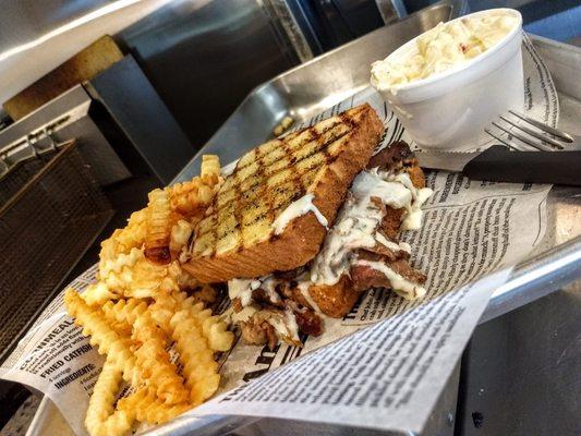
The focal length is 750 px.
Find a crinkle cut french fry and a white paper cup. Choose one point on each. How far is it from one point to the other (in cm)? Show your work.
Crinkle cut french fry: pixel (103, 335), depth ≈ 42.3 cm
White paper cup: pixel (461, 95), depth ≈ 39.6 cm
Gap in the image plane ≈ 23.4 cm
Depth gap = 42.3 − 39.6 = 2.7 cm
Distance = √(gap in the image plane² + depth gap²) = √(23.4² + 2.7²) = 23.6 cm
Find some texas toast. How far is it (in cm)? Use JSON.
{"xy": [281, 192], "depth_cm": 41.2}
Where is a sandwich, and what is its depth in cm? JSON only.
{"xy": [312, 227], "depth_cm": 37.9}
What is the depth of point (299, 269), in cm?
39.7
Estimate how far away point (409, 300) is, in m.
0.36
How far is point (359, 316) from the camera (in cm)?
37.7
